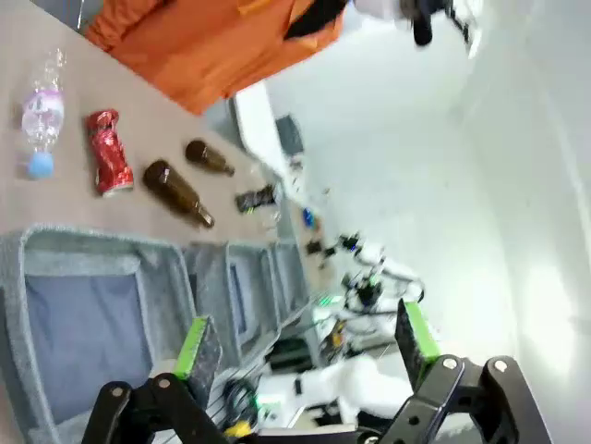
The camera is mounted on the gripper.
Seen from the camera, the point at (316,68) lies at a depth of 249.4cm.
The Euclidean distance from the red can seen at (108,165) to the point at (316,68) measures 243.2cm.
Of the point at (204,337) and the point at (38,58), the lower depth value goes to the point at (204,337).
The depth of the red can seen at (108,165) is 41.2cm.
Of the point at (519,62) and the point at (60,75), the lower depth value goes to the point at (60,75).
